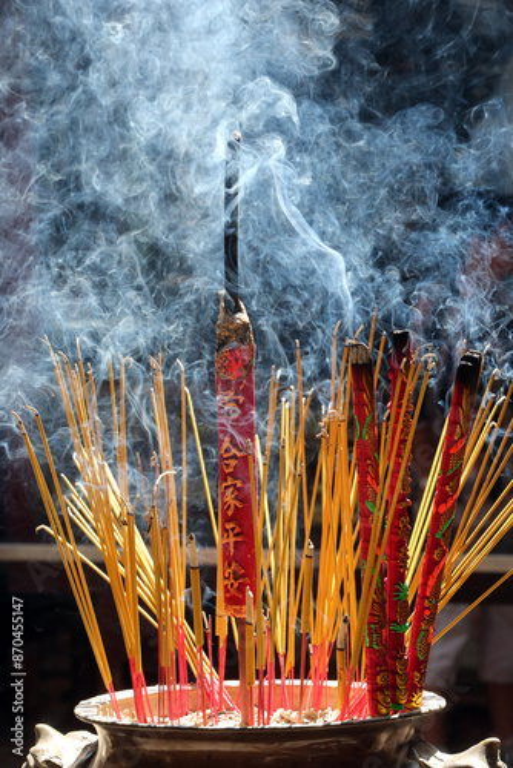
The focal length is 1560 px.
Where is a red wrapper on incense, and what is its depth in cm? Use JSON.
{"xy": [398, 518], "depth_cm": 154.3}
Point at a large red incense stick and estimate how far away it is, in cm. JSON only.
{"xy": [234, 433], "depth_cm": 157.7}
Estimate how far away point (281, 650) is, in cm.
163.3
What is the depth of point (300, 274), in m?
1.980
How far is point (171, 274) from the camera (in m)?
1.965
